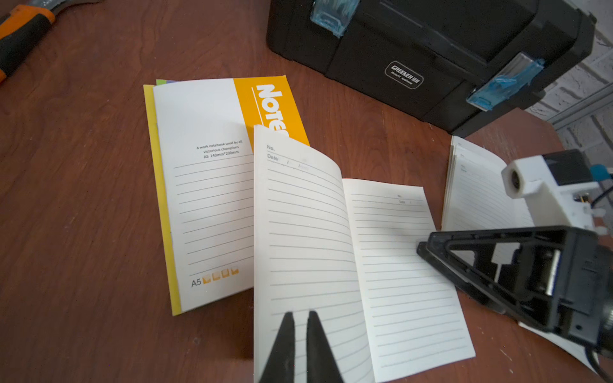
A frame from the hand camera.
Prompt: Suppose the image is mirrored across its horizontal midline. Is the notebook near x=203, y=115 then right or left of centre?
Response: Left

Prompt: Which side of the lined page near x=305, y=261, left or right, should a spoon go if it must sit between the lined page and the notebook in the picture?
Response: Left

